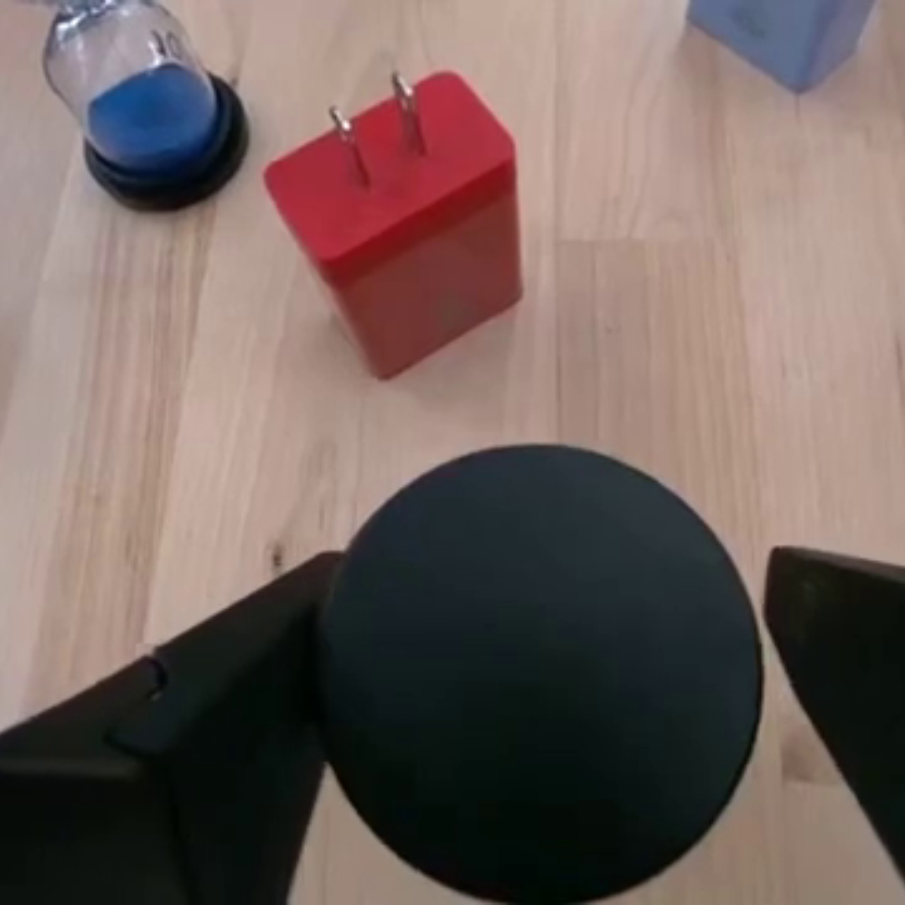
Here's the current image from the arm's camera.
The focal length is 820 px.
**Question:** Quick check: width of the red plug block @ (398,214)?
Options: 72 millimetres | 45 millimetres
**Answer:** 45 millimetres

**Question:** I'd like the distance from the camera to the red plug block @ (398,214).
Options: 75 millimetres | 36 millimetres | 327 millimetres | 156 millimetres
**Answer:** 156 millimetres

**Question:** In this picture, how far from the camera is the pale blue block @ (778,38)?
Options: 217 millimetres | 122 millimetres
**Answer:** 217 millimetres

